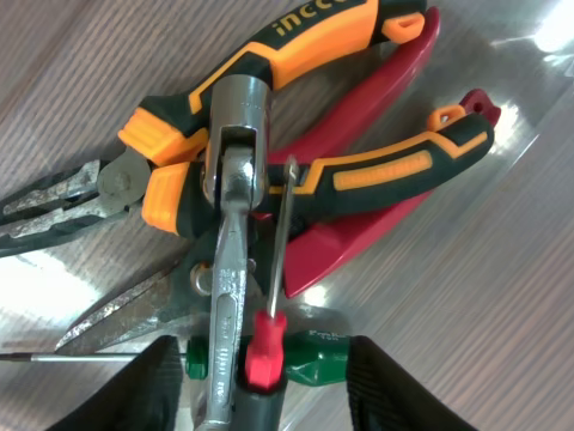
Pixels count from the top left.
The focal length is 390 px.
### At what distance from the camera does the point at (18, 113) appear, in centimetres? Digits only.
11.6

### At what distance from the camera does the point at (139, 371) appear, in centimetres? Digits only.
7.1

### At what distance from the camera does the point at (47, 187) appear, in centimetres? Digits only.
11.2

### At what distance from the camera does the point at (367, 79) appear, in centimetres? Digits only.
13.1

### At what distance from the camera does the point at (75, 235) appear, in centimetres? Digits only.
11.5

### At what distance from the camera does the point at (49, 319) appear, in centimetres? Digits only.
13.4

